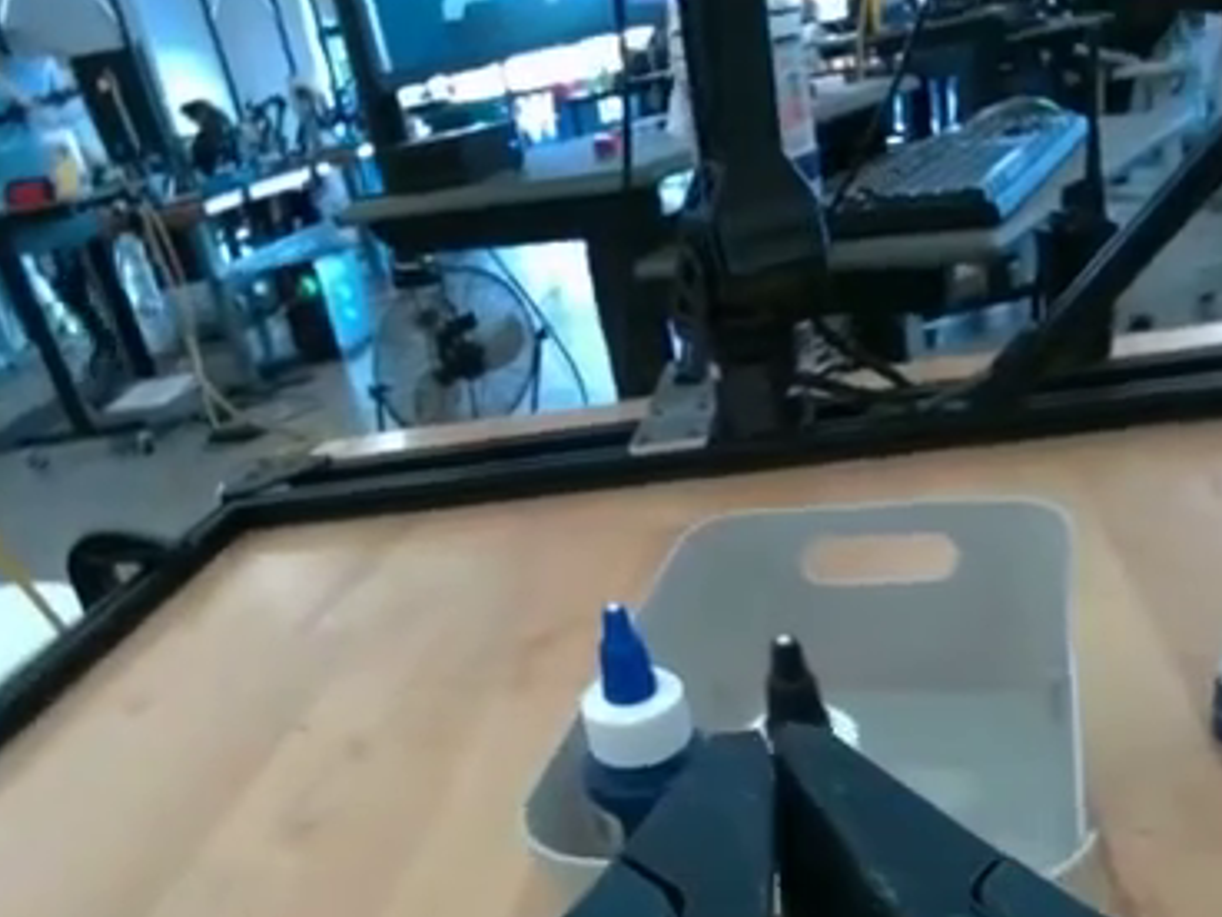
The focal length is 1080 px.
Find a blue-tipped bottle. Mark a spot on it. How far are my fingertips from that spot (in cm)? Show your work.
Where the fingertips would meet: at (756, 756), depth: about 11.0 cm
Blue-tipped bottle: at (635, 709), depth: about 28.2 cm
Ahead = object depth - fingertip depth = 28.2 - 11.0 = 17.2 cm
Right of the fingertips: about -1.5 cm
Down from the fingertips: about 1.8 cm
Straight-line distance = sqrt(ahead^2 + right^2 + down^2) = sqrt(17.2^2 + (-1.5)^2 + 1.8^2) = 17.4 cm
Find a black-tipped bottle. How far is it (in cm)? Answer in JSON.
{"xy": [791, 686], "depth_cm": 25.5}
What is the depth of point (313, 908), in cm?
38.5
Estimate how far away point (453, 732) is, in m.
0.47
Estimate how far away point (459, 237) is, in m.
1.22
